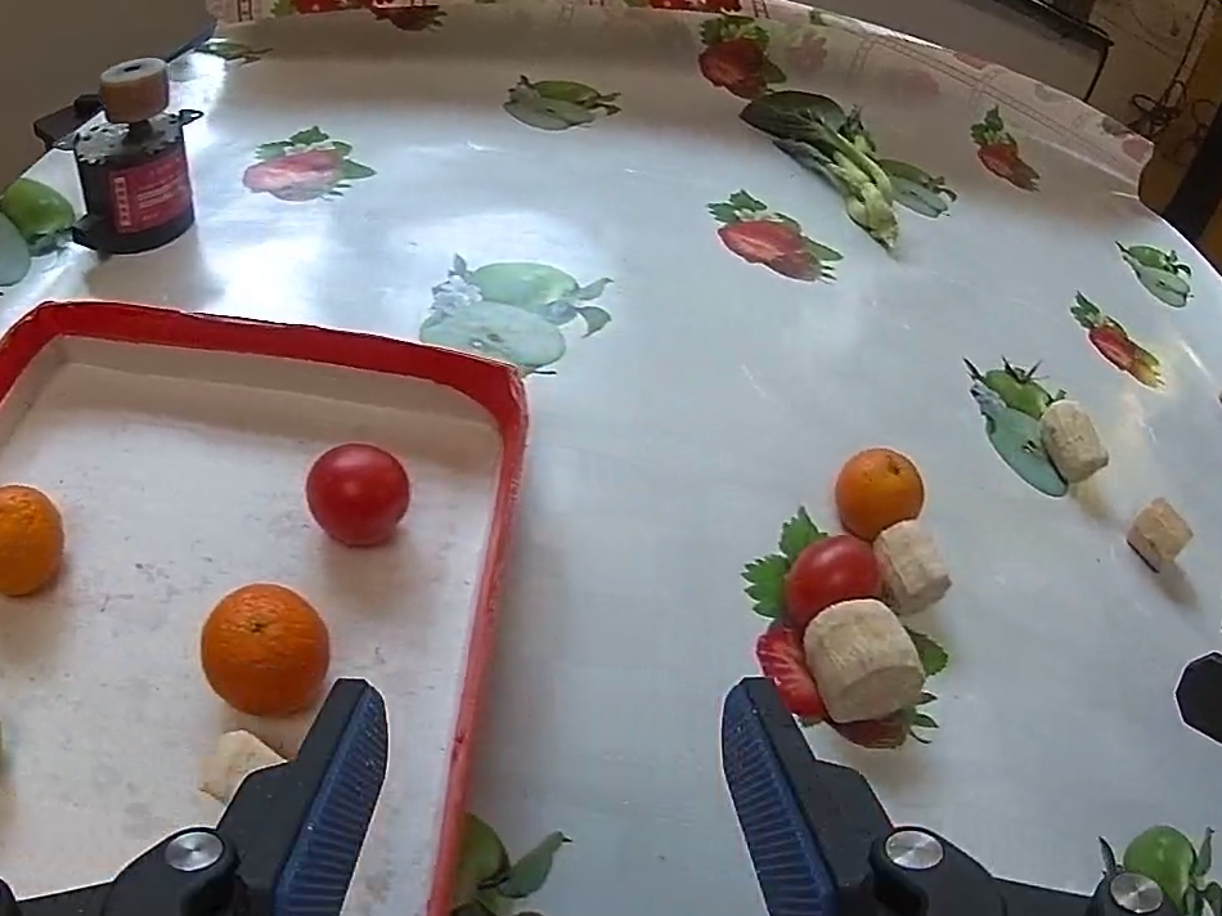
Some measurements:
Prompt: What does the tomato at pixel (359,492) measure across (cm)? Just the number.
Response: 3.2

Prompt: depth of the red-rimmed tray at pixel (174,434)
Answer in cm. Just the number.
Response: 27.1

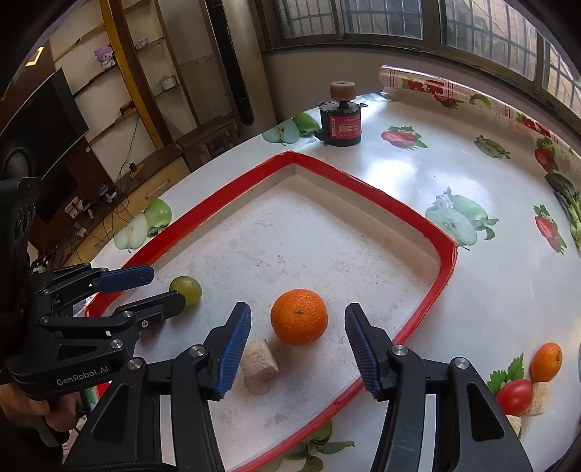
Prompt: What does the small orange at pixel (299,318) measure across (cm)? Just the number.
Response: 3.5

Prompt: depth of the beige chunk at pixel (259,364)
Answer in cm. Just the number.
Response: 12.0

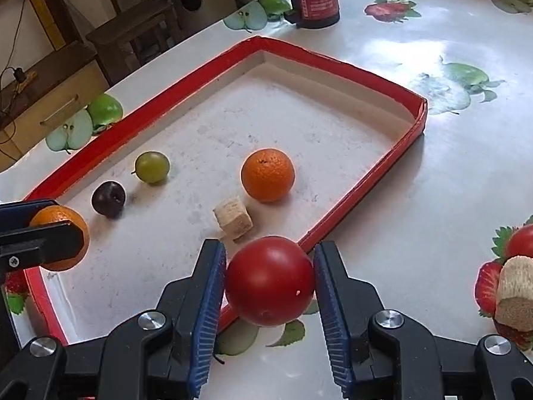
Prompt: depth of the small orange at pixel (268,168)
Answer in cm. Just the number.
Response: 23.9

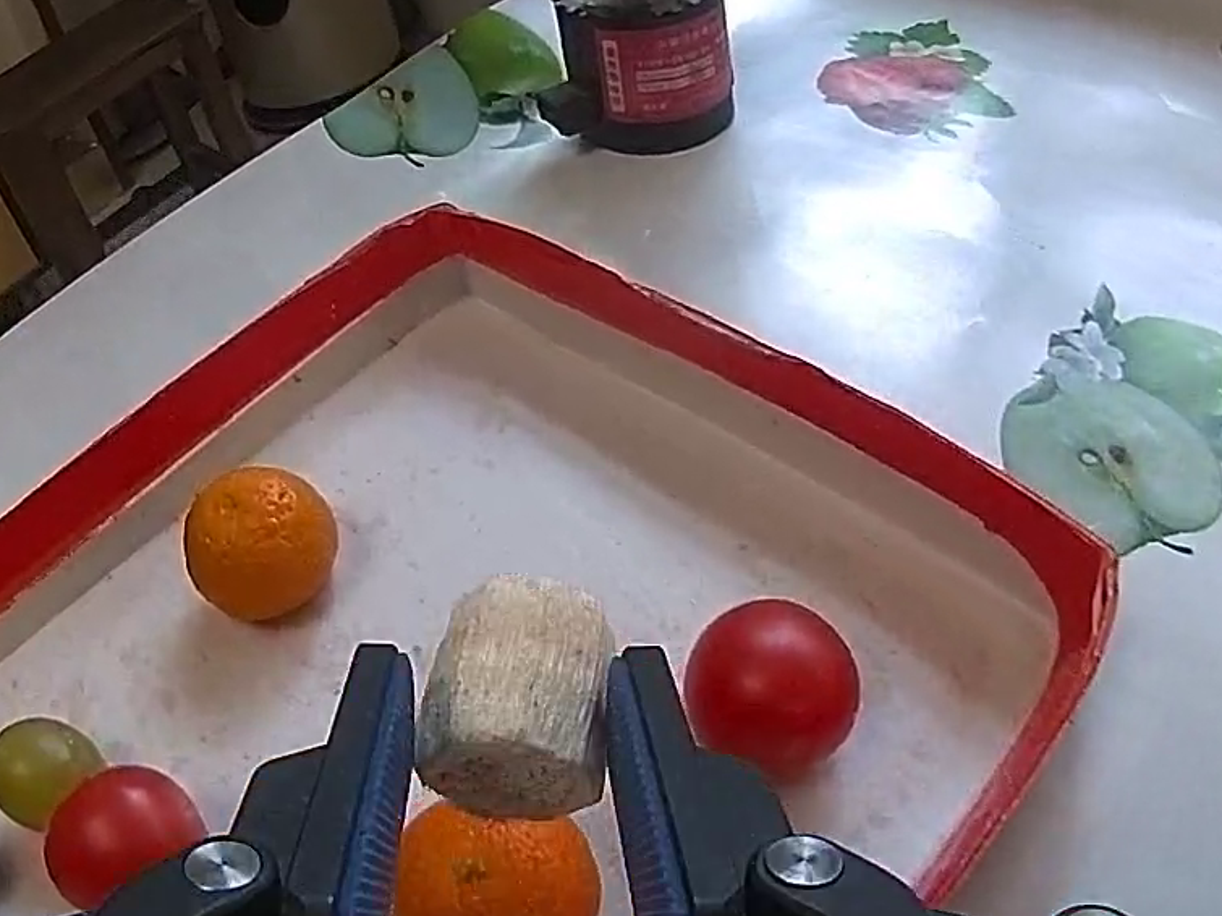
Prompt: depth of the round red tomato at pixel (767,680)
Answer in cm. Just the number.
Response: 16.5

